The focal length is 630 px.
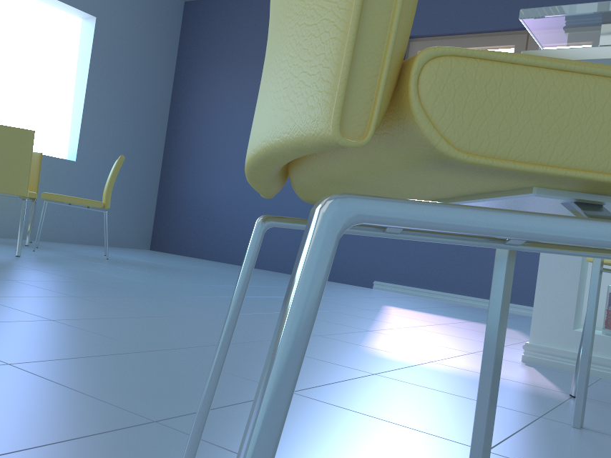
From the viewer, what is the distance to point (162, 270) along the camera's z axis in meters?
3.89

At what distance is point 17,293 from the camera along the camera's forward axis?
208 centimetres

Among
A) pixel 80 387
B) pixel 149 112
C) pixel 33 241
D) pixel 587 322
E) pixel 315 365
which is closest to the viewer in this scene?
pixel 80 387

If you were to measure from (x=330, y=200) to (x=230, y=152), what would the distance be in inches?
224

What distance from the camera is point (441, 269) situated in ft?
15.0

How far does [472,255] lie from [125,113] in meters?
3.40

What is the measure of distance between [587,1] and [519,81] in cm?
459

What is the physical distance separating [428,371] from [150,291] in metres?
1.40

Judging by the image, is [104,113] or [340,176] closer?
[340,176]

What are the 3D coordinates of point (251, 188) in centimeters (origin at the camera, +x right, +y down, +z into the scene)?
(-48, -36, 563)

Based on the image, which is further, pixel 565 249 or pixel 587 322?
pixel 587 322

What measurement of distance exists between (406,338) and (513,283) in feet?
7.48

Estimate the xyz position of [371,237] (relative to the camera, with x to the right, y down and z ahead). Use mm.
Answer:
(513, 67, 4918)

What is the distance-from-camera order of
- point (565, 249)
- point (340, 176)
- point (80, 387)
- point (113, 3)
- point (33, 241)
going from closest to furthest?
point (340, 176)
point (565, 249)
point (80, 387)
point (33, 241)
point (113, 3)

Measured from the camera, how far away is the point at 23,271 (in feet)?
9.12

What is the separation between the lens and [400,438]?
103 centimetres

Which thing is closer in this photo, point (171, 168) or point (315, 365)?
point (315, 365)

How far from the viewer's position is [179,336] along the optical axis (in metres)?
1.69

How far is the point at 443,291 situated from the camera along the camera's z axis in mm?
4555

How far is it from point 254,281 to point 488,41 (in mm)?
2439

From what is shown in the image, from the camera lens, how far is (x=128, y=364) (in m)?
1.29

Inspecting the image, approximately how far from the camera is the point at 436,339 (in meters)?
2.36

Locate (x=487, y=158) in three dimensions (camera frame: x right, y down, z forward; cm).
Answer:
(6, -2, 22)
